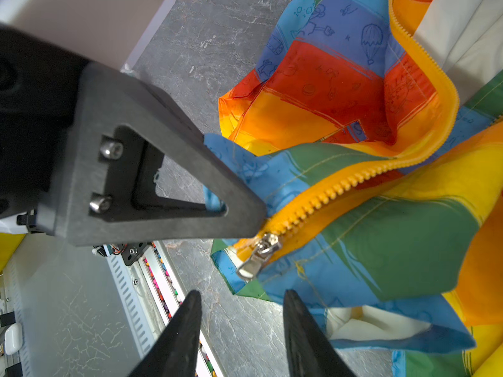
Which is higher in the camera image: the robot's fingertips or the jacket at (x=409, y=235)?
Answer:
The jacket at (x=409, y=235) is higher in the camera image.
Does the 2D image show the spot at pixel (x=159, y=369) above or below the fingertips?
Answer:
In the 2D image, the spot at pixel (x=159, y=369) is below the fingertips.
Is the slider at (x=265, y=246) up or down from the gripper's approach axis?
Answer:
In the gripper's own frame, the vertical direction toward the slider at (x=265, y=246) is up.
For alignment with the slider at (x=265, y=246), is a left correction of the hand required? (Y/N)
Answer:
N
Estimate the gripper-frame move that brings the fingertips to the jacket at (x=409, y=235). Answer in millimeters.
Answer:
In the tool frame, the offset from the fingertips to the jacket at (x=409, y=235) is 73 mm right, 28 mm up and 9 mm forward.
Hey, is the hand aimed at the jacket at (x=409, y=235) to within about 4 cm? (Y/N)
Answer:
N
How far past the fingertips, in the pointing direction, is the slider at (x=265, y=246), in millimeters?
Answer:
I'd say 7 mm.
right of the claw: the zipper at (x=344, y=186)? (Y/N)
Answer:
Y
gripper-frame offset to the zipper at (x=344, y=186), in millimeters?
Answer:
Go 42 mm right, 49 mm up and 12 mm forward.
